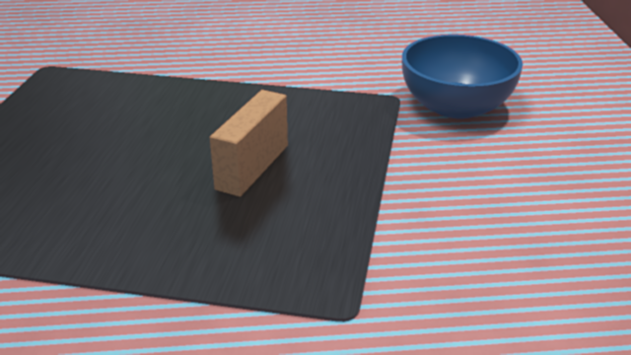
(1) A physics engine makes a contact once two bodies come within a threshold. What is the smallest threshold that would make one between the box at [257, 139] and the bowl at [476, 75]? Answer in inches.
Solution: 4.0 inches
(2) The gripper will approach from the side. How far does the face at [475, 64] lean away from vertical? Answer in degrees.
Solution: 28 deg
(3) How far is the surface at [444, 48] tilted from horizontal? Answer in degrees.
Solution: 80 deg
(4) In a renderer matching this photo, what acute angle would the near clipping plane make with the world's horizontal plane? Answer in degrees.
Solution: 56 deg
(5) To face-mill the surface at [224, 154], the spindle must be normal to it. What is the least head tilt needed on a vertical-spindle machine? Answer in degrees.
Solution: 90 deg
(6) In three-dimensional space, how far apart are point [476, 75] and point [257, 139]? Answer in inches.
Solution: 8.5 inches
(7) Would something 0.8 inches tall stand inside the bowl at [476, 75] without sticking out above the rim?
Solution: Yes
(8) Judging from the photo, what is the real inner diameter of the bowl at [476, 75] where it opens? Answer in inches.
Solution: 3.4 inches
